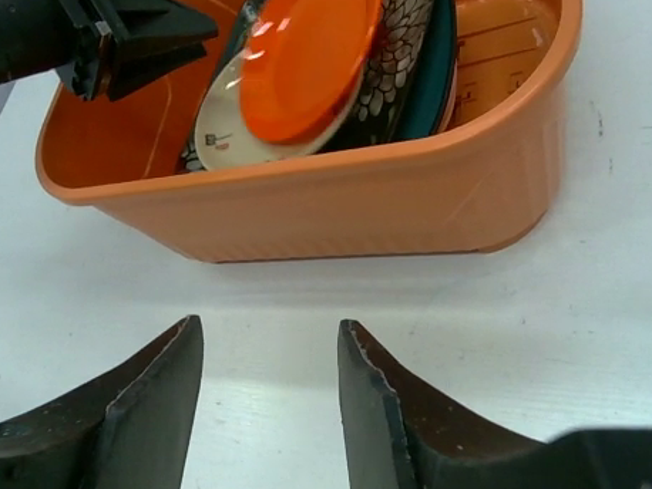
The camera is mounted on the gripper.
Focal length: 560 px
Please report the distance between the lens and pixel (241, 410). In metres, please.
0.438 m
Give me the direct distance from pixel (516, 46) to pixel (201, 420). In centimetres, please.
39.7 cm
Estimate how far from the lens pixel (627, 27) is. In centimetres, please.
45.4 cm
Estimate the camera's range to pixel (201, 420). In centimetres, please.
45.0 cm
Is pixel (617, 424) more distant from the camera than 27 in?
No
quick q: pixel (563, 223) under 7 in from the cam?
No
